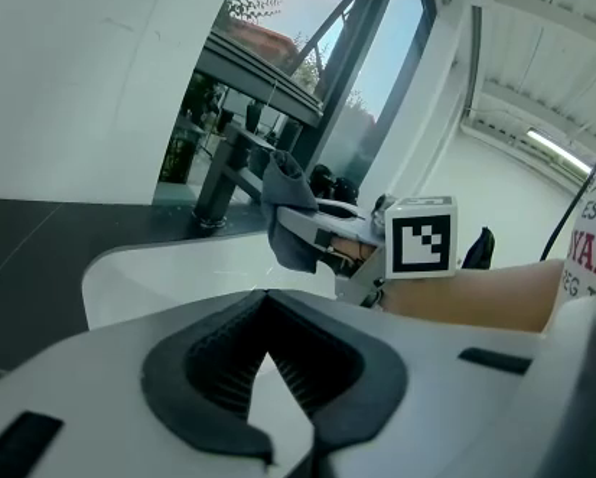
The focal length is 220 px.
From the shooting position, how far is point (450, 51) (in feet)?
3.83

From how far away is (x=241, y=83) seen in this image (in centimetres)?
57.4

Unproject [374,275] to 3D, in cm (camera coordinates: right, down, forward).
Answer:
(7.5, 3.7, 21.8)

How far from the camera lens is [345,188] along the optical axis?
60.53 inches

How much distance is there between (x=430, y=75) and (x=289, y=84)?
140.5 cm

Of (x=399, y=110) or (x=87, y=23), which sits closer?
(x=87, y=23)

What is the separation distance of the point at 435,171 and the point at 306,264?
4068 mm

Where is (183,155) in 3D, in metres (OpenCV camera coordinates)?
(-0.615, -0.435, 1.008)

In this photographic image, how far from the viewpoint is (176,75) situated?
24.3cm

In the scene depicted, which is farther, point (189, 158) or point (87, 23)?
point (189, 158)

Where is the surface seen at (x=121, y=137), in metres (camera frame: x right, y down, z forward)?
(-0.272, -0.145, 0.245)

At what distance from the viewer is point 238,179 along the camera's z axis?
31.8 cm

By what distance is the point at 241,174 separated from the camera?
0.32 metres

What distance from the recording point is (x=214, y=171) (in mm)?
342

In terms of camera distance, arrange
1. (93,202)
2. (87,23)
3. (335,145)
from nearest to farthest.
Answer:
1. (87,23)
2. (93,202)
3. (335,145)

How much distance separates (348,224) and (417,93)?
1820mm

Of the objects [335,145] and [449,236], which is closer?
[449,236]

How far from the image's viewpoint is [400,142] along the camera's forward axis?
5.085 feet

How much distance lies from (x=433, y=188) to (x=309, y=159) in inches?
132.59

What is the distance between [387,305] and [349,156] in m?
1.62

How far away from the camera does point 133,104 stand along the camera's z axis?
22.6 centimetres

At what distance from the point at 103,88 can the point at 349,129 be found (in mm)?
1499

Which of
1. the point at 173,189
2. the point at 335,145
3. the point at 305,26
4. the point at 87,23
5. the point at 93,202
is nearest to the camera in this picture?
the point at 87,23
